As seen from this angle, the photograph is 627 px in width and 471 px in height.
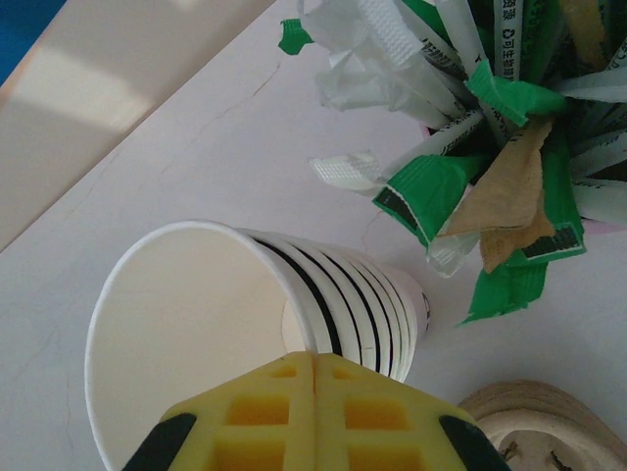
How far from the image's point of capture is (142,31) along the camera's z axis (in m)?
0.346

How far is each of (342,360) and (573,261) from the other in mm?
224

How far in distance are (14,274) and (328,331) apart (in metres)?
0.617

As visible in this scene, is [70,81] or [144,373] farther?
[70,81]

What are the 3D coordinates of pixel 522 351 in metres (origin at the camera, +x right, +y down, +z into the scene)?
(0.140, 0.077, 0.252)

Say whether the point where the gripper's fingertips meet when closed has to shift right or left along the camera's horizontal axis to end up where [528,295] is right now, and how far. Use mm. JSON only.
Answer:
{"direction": "right", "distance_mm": 42}

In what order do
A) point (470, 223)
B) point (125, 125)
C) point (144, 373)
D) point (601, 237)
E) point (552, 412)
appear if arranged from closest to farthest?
1. point (470, 223)
2. point (144, 373)
3. point (552, 412)
4. point (601, 237)
5. point (125, 125)

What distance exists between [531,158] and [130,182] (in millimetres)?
438

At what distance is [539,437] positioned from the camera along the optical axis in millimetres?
206

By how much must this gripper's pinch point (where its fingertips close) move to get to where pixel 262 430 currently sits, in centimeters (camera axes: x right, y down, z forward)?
(-0.9, -0.3, -3.4)

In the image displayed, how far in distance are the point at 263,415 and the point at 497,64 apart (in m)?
0.144

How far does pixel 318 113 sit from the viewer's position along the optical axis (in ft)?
1.092

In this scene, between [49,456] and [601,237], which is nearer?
[601,237]

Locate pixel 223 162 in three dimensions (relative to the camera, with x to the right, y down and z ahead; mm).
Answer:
(-86, -72, 379)

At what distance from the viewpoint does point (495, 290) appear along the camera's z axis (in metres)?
0.079

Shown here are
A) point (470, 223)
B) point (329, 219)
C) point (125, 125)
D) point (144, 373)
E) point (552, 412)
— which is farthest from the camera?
point (125, 125)

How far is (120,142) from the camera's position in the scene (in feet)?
1.483

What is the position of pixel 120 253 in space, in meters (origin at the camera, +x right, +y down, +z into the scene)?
(-0.220, 0.021, 0.442)

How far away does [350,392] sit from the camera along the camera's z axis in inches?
2.84

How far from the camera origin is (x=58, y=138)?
41.7 centimetres

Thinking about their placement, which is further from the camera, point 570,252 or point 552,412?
point 552,412

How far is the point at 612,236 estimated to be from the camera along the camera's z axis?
23.4 centimetres

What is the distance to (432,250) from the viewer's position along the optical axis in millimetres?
79

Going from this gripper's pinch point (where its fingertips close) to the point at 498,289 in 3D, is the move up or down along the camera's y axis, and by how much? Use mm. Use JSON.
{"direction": "up", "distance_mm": 22}

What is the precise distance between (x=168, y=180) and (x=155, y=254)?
0.307 m

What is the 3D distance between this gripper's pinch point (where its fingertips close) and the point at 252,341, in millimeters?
87

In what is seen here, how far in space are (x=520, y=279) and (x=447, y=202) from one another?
0.87 inches
